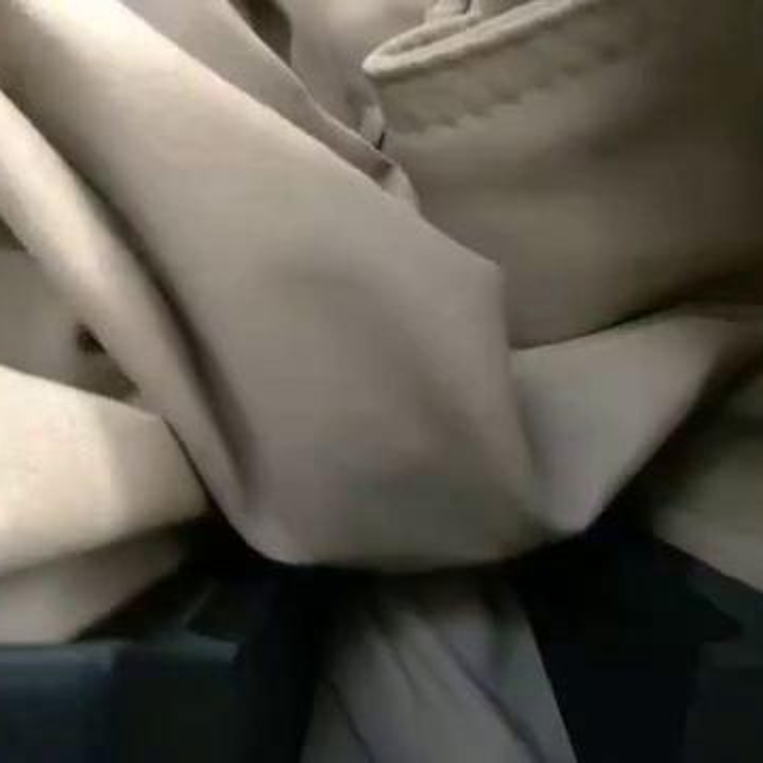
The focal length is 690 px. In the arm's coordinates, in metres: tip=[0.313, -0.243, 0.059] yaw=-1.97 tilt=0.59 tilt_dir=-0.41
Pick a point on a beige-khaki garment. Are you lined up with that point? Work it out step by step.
Beige-khaki garment: pixel (391, 539)
Spot straight below the gripper: (418, 501)
Offset right in the image ≈ -0.006 m
Offset up in the image ≈ -0.006 m
Image right, in the arm's axes = (cos(yaw), sin(yaw)) = (cos(-1.97), sin(-1.97)) = (-0.389, -0.921)
Image up, in the arm's axes = (-sin(yaw), cos(yaw)) = (0.921, -0.389)
Move = offset right · image right + offset up · image up = -0.006 · (-0.389, -0.921) + (-0.006) · (0.921, -0.389) = (-0.003, 0.008) m
Target = tip + move = (0.313, -0.243) + (-0.003, 0.008) = (0.310, -0.235) m
Length of the move = √((-0.003)² + 0.008²) = 0.009 m
Lined up (within 0.02 m)? 0.009 < 0.02, so yes
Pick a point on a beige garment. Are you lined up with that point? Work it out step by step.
Beige garment: pixel (308, 382)
Spot straight below the gripper: (418, 501)
Offset right in the image ≈ -0.016 m
Offset up in the image ≈ 0.010 m
Image right, in the arm's axes = (cos(yaw), sin(yaw)) = (cos(-1.97), sin(-1.97)) = (-0.389, -0.921)
Image up, in the arm's axes = (-sin(yaw), cos(yaw)) = (0.921, -0.389)
Move = offset right · image right + offset up · image up = -0.016 · (-0.389, -0.921) + 0.010 · (0.921, -0.389) = (0.015, 0.011) m
Target = tip + move = (0.313, -0.243) + (0.015, 0.011) = (0.328, -0.232) m
Length of the move = √(0.015² + 0.011²) = 0.019 m
Lined up (within 0.02 m)? 0.019 < 0.02, so yes
